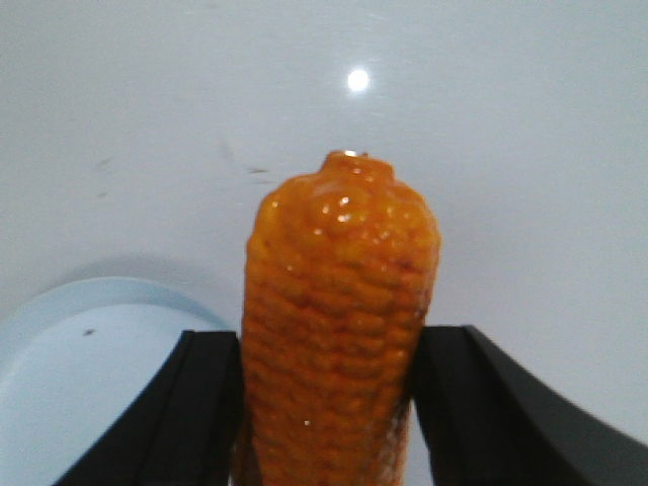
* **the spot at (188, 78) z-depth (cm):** 28.1
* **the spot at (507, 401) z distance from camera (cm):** 8.6
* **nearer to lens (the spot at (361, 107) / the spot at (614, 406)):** spot at (614, 406)
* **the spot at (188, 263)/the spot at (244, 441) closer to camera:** spot at (244, 441)
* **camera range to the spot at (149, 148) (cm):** 27.8
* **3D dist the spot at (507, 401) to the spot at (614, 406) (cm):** 17.5
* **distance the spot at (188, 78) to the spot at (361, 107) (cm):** 10.0
